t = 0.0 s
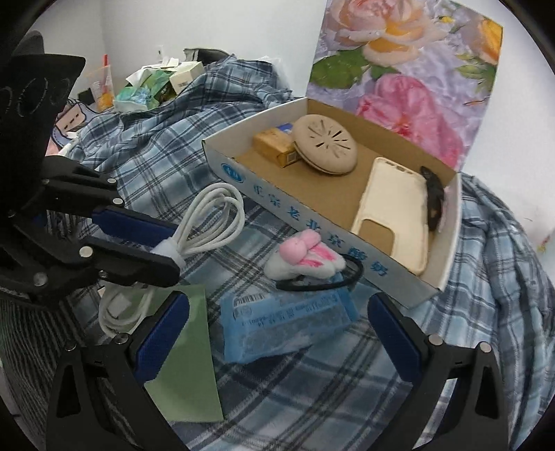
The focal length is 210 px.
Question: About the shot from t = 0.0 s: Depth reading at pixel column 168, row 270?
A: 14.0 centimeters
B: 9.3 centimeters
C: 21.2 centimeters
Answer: B: 9.3 centimeters

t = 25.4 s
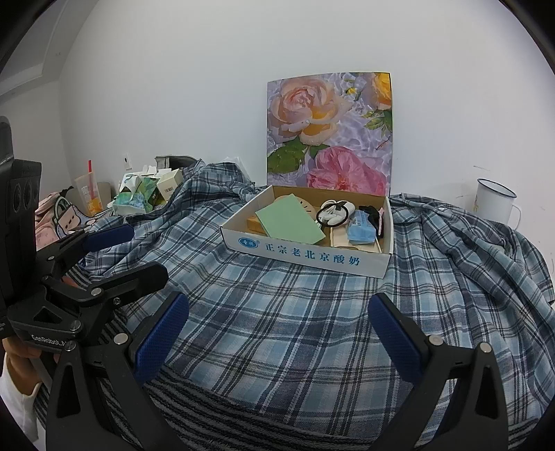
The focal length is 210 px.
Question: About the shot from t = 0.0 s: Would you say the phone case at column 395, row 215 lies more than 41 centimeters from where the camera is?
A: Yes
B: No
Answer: B: No

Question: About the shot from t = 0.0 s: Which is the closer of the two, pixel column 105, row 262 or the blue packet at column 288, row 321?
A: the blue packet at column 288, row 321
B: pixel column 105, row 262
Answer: B: pixel column 105, row 262

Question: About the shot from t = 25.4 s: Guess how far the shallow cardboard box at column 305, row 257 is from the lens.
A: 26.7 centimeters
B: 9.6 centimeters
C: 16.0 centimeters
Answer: A: 26.7 centimeters

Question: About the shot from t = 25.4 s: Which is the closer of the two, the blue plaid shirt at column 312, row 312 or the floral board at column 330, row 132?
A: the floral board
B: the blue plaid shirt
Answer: B: the blue plaid shirt

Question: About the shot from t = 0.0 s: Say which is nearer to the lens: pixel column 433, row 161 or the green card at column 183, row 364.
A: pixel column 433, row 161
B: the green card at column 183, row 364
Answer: B: the green card at column 183, row 364

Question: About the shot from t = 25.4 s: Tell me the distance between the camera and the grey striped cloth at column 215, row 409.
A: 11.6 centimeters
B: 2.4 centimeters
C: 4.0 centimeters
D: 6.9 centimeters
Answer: A: 11.6 centimeters

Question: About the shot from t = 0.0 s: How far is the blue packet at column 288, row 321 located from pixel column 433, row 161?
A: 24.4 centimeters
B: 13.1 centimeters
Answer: A: 24.4 centimeters

